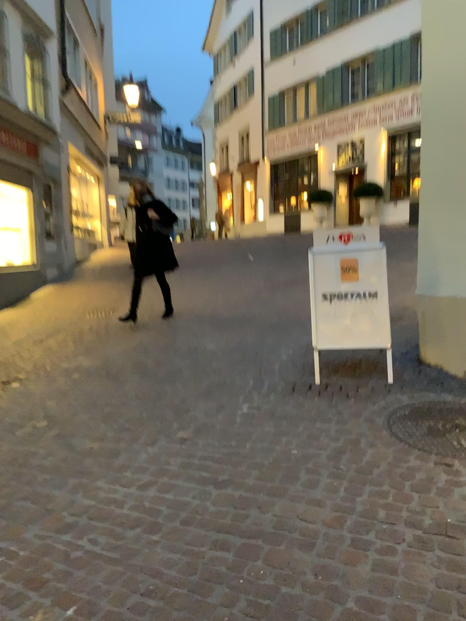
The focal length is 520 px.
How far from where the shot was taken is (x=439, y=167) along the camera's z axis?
3697 mm

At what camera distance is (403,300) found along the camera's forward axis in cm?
393

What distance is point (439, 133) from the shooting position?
3666mm

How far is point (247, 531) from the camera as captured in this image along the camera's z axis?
203 cm

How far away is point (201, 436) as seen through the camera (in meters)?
2.94

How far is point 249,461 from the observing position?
102 inches

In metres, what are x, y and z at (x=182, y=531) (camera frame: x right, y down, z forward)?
(-0.20, 0.91, 2.06)

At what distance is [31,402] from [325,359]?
2177 millimetres

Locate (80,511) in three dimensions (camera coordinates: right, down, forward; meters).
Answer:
(-0.67, 0.92, 2.26)

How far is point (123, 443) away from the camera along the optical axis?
2.92 m

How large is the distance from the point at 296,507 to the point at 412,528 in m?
0.46

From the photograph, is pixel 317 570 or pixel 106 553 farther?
pixel 106 553

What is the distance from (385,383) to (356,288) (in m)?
0.69

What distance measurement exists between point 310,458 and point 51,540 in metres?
1.24

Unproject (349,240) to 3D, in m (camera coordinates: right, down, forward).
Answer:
(0.85, -0.46, 3.73)

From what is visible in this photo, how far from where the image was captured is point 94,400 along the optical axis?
3.66 meters

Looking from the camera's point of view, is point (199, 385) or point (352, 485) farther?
point (199, 385)

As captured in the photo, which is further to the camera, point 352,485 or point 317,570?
point 352,485

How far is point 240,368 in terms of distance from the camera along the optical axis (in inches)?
161

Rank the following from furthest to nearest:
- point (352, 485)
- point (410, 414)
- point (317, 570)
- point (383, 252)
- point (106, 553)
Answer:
point (383, 252)
point (410, 414)
point (352, 485)
point (106, 553)
point (317, 570)

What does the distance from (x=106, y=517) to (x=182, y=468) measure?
0.48m

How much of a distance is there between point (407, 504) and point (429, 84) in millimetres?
2888

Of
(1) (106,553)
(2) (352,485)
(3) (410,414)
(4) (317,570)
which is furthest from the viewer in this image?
(3) (410,414)
